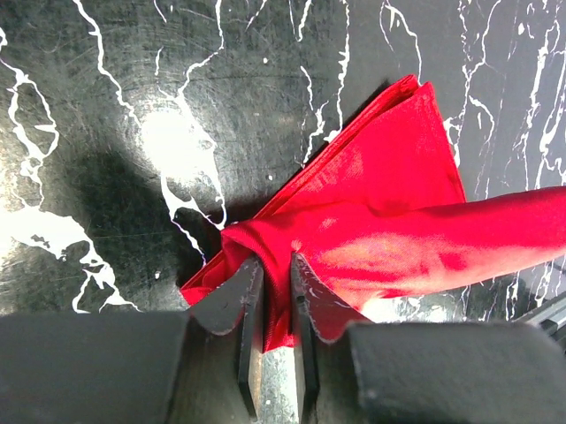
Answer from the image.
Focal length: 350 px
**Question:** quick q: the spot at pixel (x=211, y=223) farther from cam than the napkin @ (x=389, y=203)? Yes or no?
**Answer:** No

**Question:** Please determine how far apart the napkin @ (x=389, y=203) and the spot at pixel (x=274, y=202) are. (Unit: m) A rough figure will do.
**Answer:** 0.07 meters

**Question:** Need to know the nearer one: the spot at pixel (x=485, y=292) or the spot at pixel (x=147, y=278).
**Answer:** The spot at pixel (x=147, y=278)

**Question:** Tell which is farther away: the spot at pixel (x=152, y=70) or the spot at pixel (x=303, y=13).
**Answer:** The spot at pixel (x=303, y=13)

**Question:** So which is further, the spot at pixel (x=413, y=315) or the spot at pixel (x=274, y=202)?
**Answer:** The spot at pixel (x=413, y=315)

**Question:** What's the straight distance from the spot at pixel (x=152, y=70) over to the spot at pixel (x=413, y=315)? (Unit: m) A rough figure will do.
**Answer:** 0.23 meters

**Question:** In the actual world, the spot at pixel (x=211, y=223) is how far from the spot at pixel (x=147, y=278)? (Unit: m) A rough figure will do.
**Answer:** 0.03 meters

